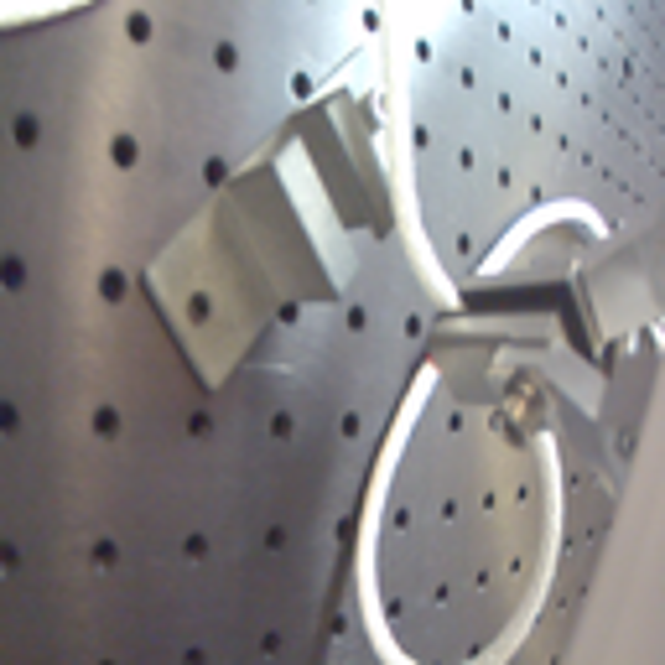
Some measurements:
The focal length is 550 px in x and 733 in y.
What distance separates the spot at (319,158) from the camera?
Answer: Roughly 13.2 cm from the viewpoint.
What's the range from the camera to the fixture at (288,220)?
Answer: About 12.1 cm from the camera.
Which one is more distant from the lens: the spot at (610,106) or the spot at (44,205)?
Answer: The spot at (610,106) sits farther back.
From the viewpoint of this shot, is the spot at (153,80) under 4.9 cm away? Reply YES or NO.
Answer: NO
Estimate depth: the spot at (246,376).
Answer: Depth: 14.2 cm.
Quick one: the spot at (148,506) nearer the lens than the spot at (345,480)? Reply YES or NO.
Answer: YES
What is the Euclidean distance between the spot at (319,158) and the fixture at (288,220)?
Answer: approx 1.9 cm
